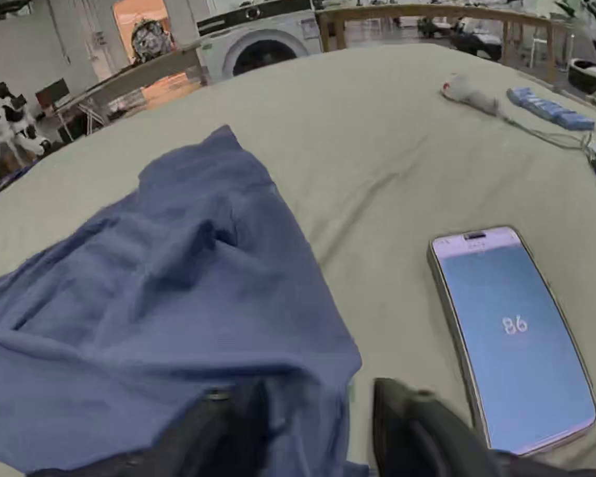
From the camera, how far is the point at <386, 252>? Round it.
21 cm
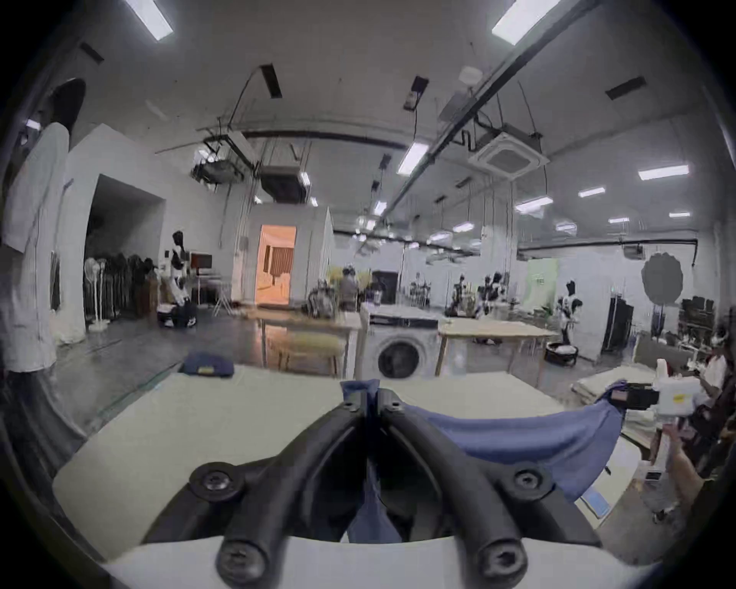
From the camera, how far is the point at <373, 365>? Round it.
170 cm
